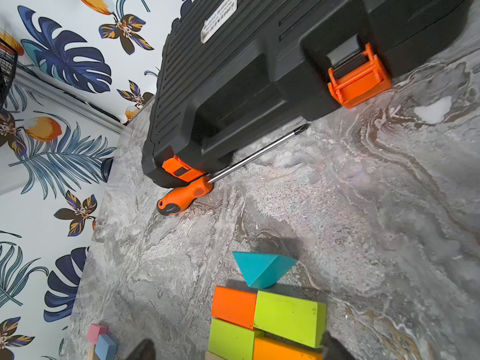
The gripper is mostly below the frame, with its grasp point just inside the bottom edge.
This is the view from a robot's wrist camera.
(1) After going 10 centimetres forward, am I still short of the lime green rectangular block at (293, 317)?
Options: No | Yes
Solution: No
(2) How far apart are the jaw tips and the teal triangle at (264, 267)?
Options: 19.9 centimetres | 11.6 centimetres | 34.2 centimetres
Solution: 11.6 centimetres
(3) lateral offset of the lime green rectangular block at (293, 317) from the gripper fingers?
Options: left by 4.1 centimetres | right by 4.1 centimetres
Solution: right by 4.1 centimetres
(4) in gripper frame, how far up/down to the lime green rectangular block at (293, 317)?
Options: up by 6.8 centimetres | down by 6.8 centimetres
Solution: down by 6.8 centimetres
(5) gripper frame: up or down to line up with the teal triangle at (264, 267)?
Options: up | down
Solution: down
